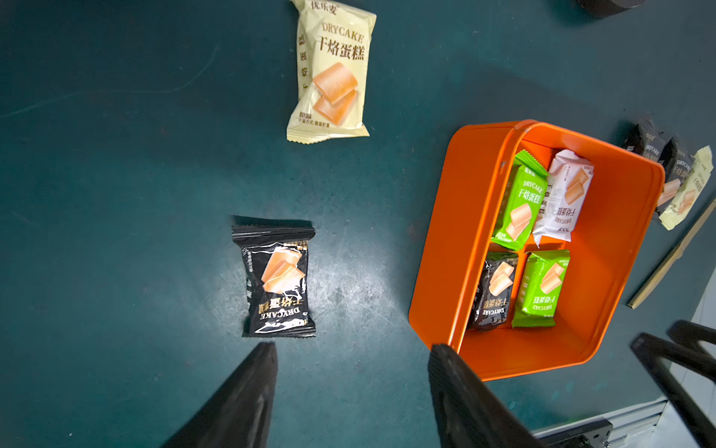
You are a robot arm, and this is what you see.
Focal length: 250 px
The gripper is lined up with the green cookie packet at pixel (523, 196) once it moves 148 millimetres right and 5 millimetres up.
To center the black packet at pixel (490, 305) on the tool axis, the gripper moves 128 millimetres right and 87 millimetres down.
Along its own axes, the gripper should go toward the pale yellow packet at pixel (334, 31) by 12 millimetres left and 112 millimetres up.
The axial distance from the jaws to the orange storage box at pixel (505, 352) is 93 millimetres.
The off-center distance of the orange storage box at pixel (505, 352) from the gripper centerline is 141 millimetres right.
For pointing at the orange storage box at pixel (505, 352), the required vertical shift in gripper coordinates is down.
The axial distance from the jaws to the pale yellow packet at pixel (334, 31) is 109 millimetres.
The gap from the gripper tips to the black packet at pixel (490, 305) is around 191 millimetres.
